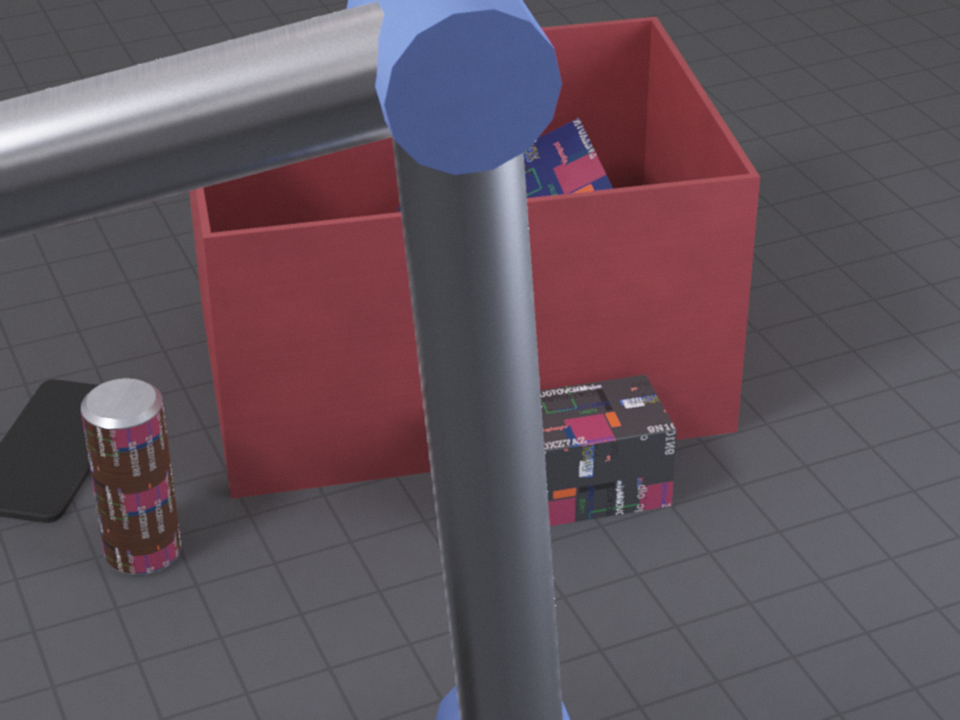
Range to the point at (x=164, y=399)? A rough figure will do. 147 cm
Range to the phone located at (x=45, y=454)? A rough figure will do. 140 cm
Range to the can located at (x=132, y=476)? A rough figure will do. 125 cm
